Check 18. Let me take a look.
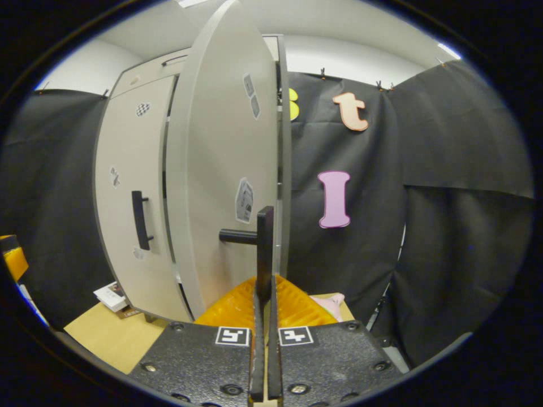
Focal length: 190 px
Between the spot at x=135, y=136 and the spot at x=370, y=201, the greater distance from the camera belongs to the spot at x=370, y=201.
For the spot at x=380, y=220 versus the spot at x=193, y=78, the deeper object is the spot at x=380, y=220.
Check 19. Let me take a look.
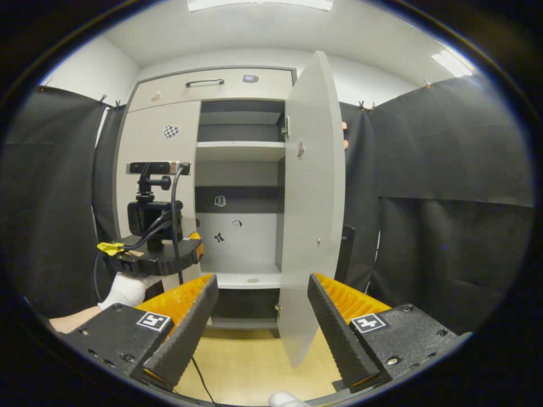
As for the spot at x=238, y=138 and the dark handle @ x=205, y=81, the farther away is the spot at x=238, y=138.
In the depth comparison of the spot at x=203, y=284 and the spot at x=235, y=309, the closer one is the spot at x=203, y=284.
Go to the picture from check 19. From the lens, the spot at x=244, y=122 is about 46.7 centimeters away.
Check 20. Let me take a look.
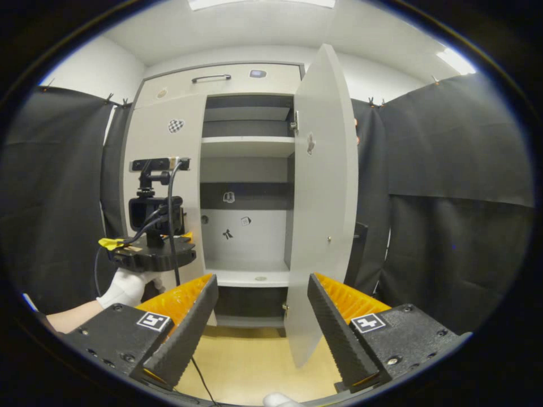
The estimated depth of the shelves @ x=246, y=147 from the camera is 35.9 centimeters.
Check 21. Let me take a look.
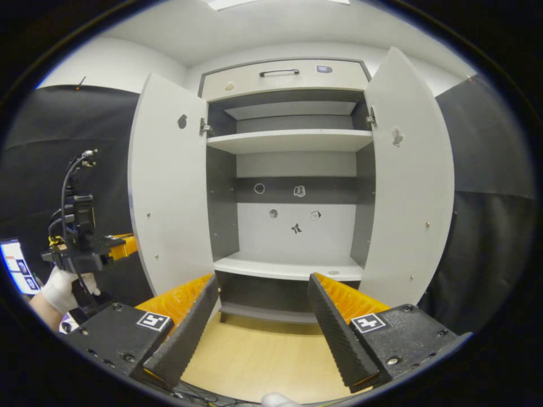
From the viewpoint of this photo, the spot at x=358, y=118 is 37.1 centimeters away.
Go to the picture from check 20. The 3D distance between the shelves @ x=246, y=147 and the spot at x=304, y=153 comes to 15.8 centimeters.
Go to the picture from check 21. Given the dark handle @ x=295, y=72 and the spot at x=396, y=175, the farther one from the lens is the dark handle @ x=295, y=72.
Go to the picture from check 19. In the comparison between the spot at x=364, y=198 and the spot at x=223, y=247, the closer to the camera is the spot at x=223, y=247.
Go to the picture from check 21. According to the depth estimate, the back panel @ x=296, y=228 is 55.5 centimeters from the camera.
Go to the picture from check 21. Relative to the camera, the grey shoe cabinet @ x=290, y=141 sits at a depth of 36.9 centimeters.
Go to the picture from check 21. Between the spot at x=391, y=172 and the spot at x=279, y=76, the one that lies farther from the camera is the spot at x=279, y=76.
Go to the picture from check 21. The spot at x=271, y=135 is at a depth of 32.5 centimeters.
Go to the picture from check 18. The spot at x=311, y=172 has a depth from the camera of 30.2 centimeters.
